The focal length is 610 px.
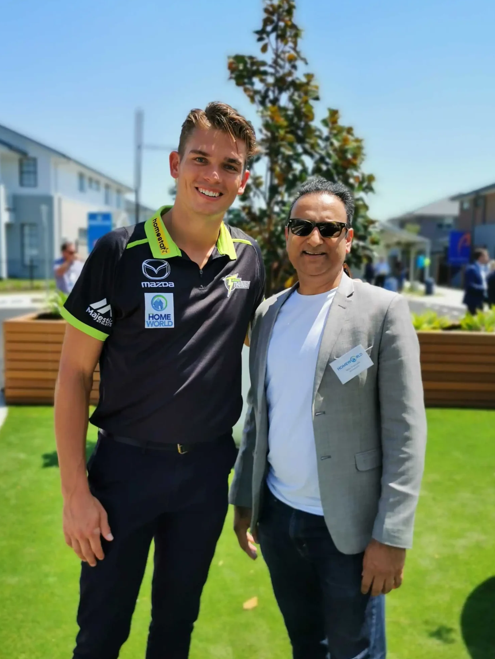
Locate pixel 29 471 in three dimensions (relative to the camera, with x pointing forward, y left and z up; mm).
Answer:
(4987, 1795, -1172)

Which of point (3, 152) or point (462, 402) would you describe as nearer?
point (462, 402)

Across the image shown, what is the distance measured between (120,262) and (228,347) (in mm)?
444

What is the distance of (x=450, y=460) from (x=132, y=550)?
166 inches

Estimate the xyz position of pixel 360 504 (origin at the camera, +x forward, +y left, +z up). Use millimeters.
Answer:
(1794, -339, -524)

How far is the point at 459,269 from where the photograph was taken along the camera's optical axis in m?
39.8

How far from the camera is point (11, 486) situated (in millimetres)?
4681

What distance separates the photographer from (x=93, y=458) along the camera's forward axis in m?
2.01

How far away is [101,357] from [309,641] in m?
1.19

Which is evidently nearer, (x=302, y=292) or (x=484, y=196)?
(x=302, y=292)

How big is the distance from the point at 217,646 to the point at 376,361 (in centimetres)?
186

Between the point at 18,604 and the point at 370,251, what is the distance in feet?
12.0

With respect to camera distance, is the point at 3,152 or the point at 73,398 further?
the point at 3,152

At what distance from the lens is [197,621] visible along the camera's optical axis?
311 centimetres

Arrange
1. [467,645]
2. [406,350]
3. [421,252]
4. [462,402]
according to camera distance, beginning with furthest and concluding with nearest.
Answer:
[421,252]
[462,402]
[467,645]
[406,350]

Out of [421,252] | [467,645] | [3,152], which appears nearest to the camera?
[467,645]

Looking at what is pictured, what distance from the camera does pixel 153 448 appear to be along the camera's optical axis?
1.89 m

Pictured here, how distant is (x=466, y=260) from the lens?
123 feet

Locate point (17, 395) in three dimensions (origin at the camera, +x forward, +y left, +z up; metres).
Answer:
(6.91, 2.62, -0.75)

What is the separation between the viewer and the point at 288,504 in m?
1.93

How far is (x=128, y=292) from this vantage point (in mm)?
1841

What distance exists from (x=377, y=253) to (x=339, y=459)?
3914 millimetres

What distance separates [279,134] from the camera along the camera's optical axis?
188 inches
